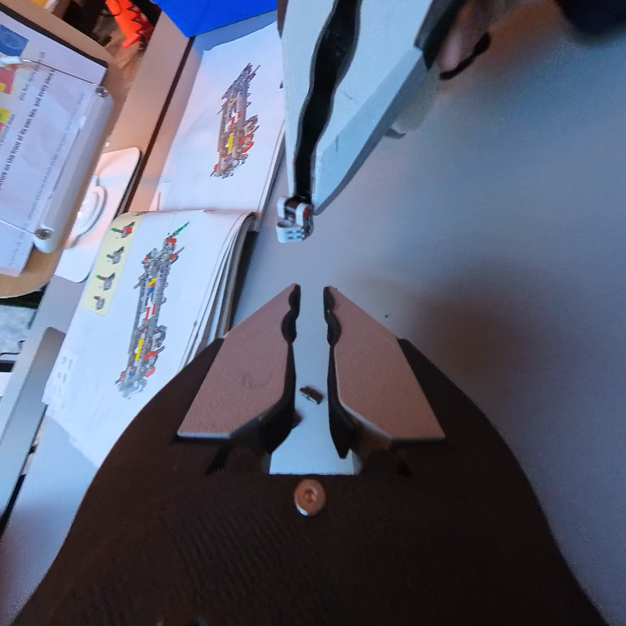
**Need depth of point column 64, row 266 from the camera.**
42.5 cm

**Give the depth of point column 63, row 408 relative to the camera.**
27.2 cm

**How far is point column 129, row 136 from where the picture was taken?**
44.3 cm

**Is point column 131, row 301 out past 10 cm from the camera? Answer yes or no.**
Yes

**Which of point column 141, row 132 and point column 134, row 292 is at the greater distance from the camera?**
Point column 141, row 132

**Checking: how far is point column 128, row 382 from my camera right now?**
24.1 cm

